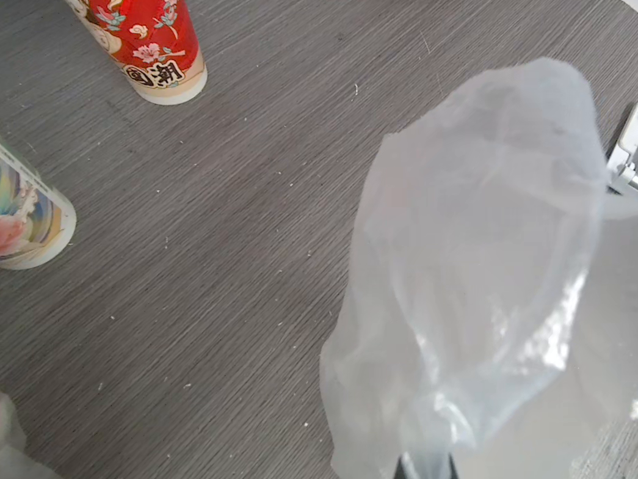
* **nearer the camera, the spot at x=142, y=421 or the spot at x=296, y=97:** the spot at x=142, y=421
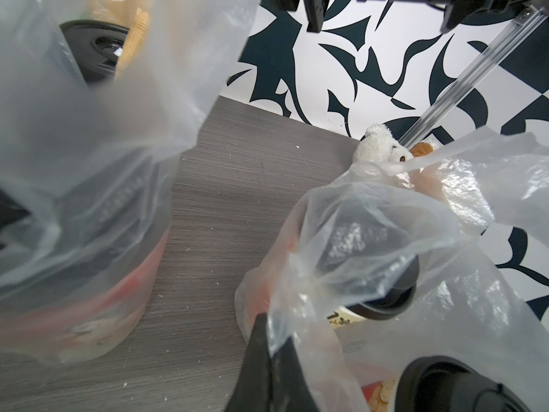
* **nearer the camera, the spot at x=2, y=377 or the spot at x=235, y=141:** the spot at x=2, y=377
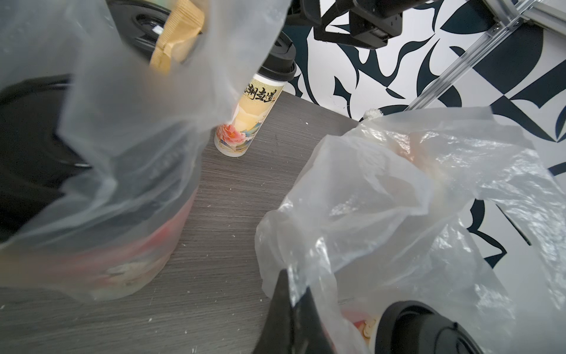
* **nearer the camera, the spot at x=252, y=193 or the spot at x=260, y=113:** the spot at x=260, y=113
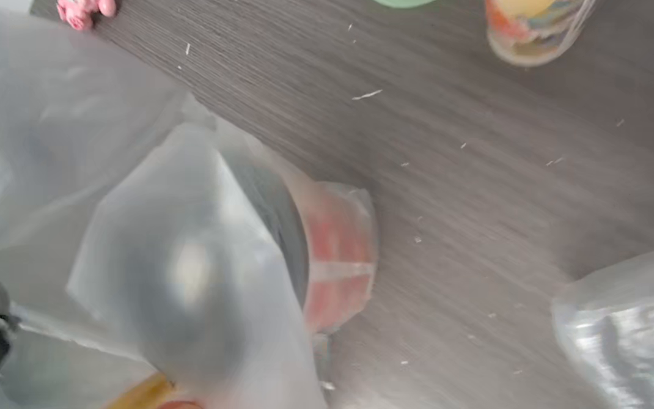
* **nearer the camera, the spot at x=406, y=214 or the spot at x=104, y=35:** the spot at x=406, y=214
